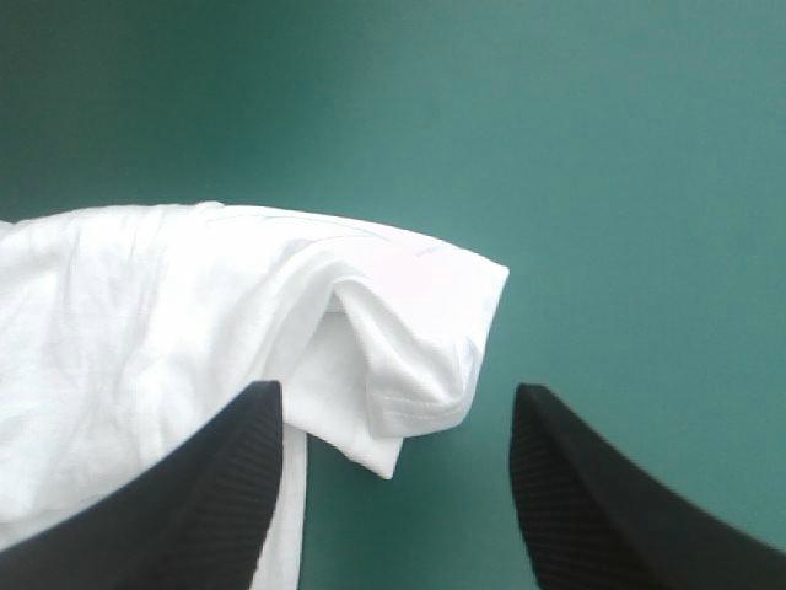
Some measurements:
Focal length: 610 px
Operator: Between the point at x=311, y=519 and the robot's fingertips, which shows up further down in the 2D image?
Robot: The point at x=311, y=519 is further down in the 2D image.
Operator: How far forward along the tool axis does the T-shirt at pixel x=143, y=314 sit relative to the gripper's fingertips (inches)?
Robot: Along the tool axis, the T-shirt at pixel x=143, y=314 sits beyond the tool tip by 4.3 inches.
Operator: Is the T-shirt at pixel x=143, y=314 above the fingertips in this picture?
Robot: Yes.
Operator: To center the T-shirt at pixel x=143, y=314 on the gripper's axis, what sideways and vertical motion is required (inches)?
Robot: Aligning the claw with the T-shirt at pixel x=143, y=314 in the gripper frame takes 3.8 inches to the left and 1.0 inches down.
